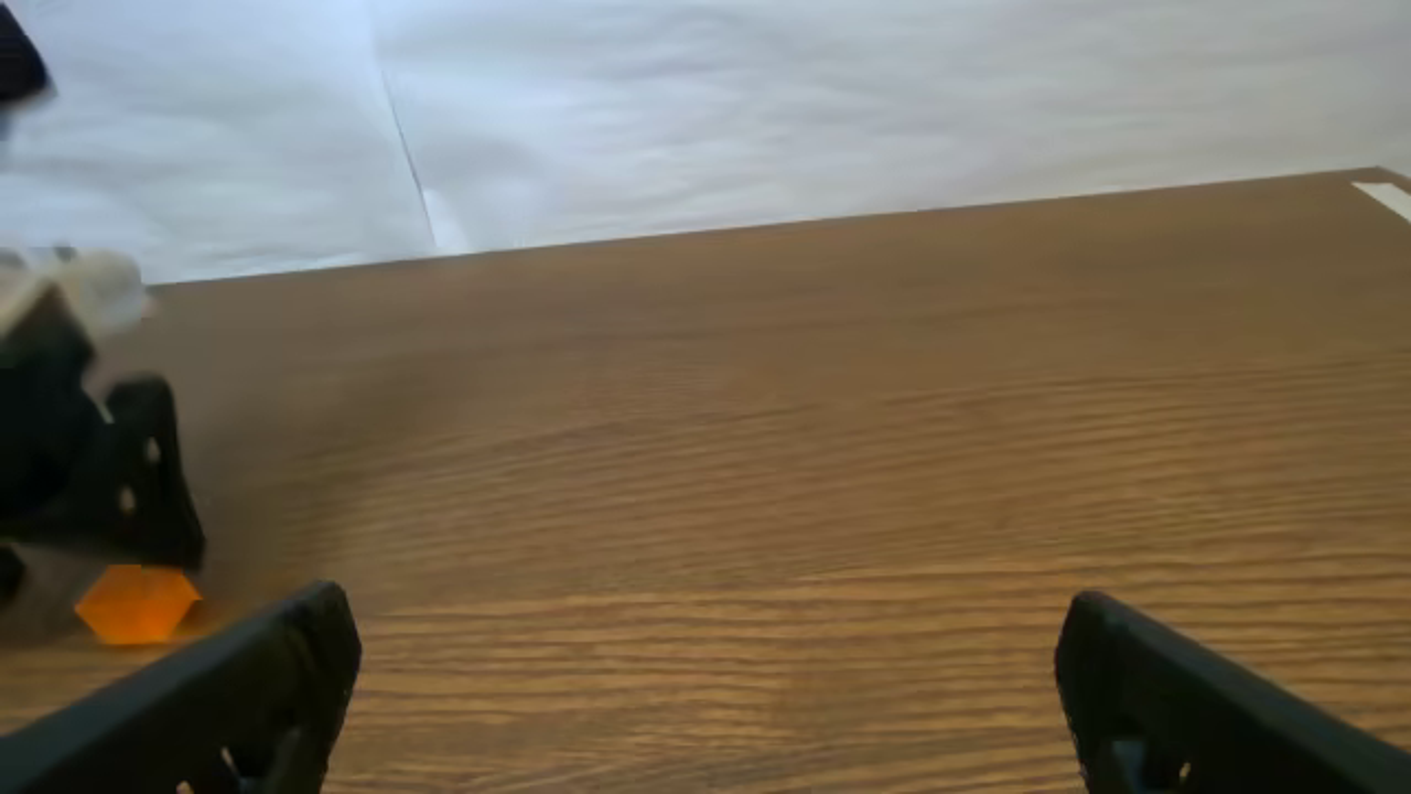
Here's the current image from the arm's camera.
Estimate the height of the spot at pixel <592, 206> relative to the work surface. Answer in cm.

About 3.3 centimeters

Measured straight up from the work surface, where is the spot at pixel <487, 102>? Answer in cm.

About 12.5 centimeters

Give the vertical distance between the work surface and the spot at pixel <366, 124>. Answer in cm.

About 11.8 centimeters

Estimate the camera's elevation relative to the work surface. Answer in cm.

About 24.3 centimeters

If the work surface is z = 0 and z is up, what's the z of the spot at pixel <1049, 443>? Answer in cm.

About 0.0 centimeters

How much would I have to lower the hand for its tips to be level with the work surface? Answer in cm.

About 16.1 centimeters

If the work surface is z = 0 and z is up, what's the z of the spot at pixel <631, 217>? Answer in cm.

About 2.0 centimeters

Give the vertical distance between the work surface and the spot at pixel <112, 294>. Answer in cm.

About 13.1 centimeters

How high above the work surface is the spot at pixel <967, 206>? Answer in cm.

About 0.0 centimeters

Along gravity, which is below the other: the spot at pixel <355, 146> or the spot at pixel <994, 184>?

The spot at pixel <994, 184>

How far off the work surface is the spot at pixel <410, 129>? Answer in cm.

About 11.0 centimeters

